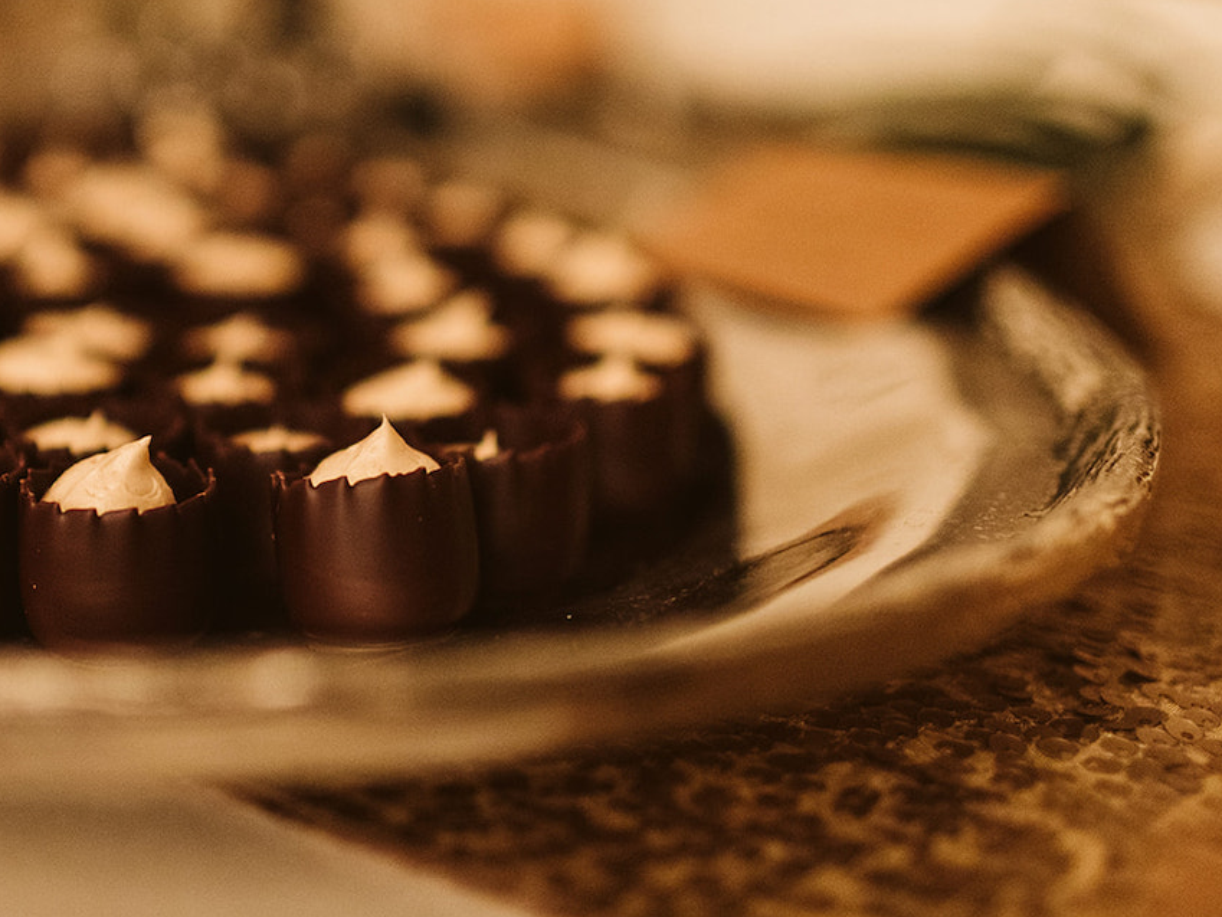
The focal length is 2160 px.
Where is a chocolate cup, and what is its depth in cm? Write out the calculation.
Position in the image: (531, 513)
Opposite edges: (518, 613), (544, 413)
Size in the image = sqrt((544 - 518)^2 + (613 - 413)^2) = 202 px
True size: about 3.0 cm
Distance from the camera = focal length * true size / size in the image = 2160 * 3.0 / 202 = 32.1 cm
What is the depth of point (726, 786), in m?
0.27
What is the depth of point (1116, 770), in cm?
27.1
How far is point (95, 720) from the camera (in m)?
0.24
